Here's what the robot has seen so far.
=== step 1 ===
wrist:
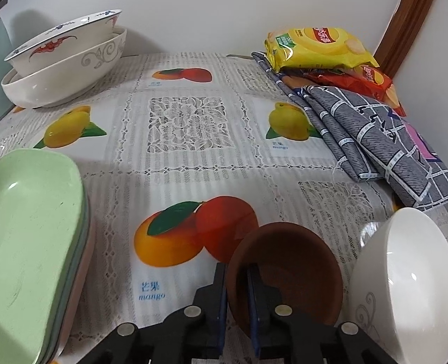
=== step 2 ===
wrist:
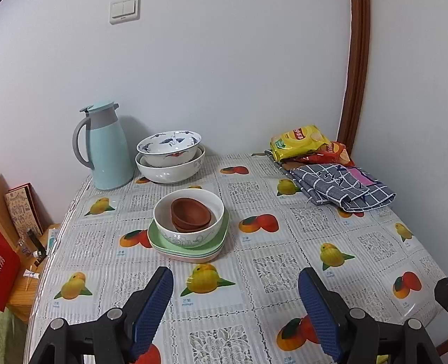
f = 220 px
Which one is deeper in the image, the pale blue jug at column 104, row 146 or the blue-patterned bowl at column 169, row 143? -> the blue-patterned bowl
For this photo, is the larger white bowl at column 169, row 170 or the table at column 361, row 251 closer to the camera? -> the table
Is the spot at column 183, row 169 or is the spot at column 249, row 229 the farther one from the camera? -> the spot at column 183, row 169
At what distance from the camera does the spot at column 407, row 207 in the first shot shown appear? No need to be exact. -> 110 mm
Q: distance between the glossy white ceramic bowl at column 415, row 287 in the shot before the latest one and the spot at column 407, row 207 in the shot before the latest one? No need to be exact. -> 90 mm
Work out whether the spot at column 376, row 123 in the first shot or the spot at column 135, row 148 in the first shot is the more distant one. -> the spot at column 376, row 123 in the first shot
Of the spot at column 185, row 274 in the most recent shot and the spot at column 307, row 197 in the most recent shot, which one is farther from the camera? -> the spot at column 307, row 197 in the most recent shot
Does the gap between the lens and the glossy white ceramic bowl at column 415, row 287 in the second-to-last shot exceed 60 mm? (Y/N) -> Y
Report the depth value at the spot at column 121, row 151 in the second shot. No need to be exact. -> 546 mm
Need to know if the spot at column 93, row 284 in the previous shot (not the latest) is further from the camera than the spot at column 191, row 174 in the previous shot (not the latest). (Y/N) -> N
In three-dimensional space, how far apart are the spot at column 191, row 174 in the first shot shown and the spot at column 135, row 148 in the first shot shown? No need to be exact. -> 57 mm
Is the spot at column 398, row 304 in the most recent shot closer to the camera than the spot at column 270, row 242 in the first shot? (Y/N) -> N
